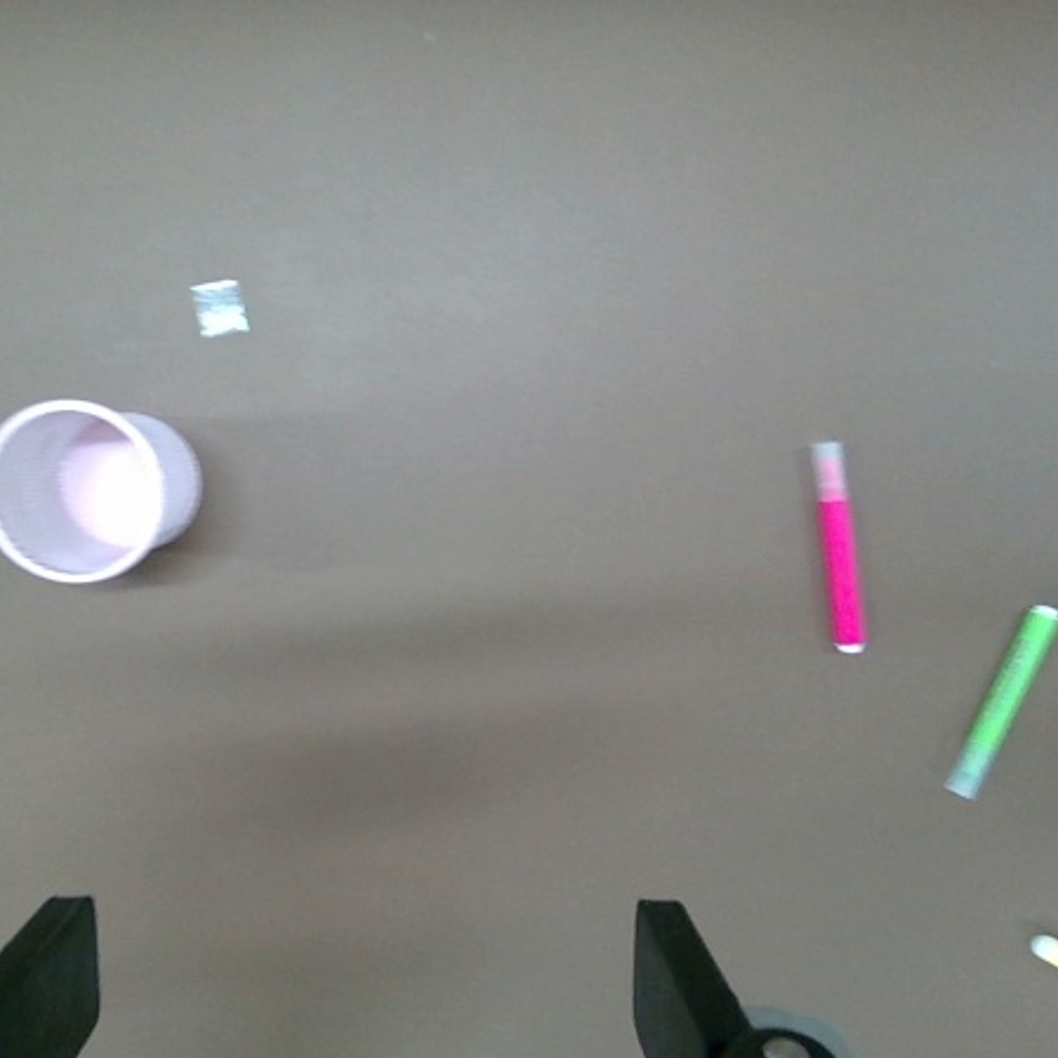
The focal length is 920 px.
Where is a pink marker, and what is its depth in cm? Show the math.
Location: (835, 517)
Endpoints: (827, 444), (852, 650)
Size in the image = sqrt((852 - 827)**2 + (650 - 444)**2) = 208 px
Real size ~ 12.9 cm
Distance from the camera = focal length * real size / size in the image = 920 * 12.9 / 208 = 57.1 cm
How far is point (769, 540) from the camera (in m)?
0.563
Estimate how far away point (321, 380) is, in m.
0.541
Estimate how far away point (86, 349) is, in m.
0.535
